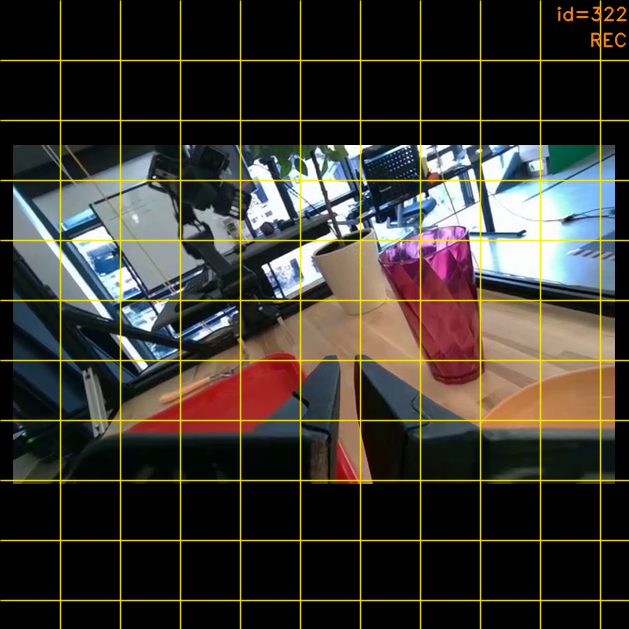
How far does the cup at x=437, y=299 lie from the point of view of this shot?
I'd estimate 0.29 meters.
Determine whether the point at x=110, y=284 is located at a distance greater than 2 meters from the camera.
yes
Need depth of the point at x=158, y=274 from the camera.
I'd say 3.24 meters.
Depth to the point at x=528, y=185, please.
The point at x=528, y=185 sits about 3.89 meters away.
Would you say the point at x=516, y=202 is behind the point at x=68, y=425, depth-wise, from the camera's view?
yes
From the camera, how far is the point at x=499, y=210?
3.60 meters.
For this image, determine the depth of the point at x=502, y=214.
Roughly 3.49 meters.
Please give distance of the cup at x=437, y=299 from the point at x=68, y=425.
My estimate is 0.87 meters.
